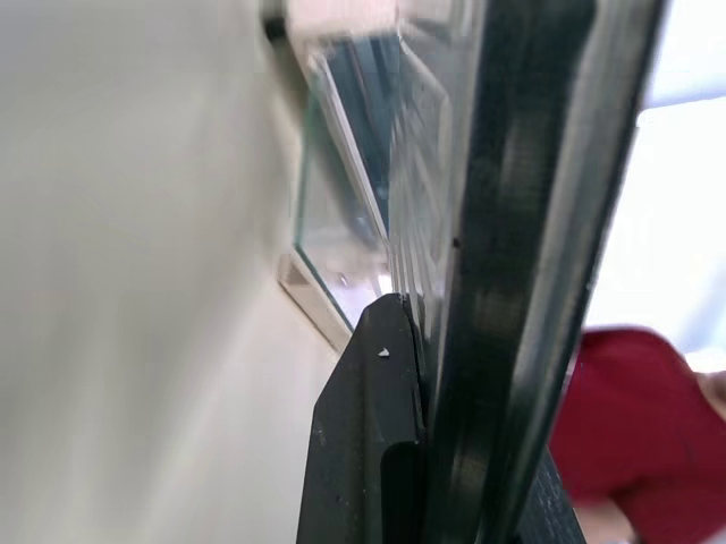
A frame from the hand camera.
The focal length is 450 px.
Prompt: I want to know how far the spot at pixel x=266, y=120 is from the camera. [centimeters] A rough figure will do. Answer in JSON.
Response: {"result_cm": 28}

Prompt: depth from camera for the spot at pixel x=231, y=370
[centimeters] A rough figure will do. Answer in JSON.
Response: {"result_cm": 21}

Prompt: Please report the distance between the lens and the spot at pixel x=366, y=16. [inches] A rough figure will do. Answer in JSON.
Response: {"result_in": 11}

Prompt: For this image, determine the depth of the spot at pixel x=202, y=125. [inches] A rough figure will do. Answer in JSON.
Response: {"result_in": 8}

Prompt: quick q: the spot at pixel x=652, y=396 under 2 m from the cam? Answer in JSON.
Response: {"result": true}

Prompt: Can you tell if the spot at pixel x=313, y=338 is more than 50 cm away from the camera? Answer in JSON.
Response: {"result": false}

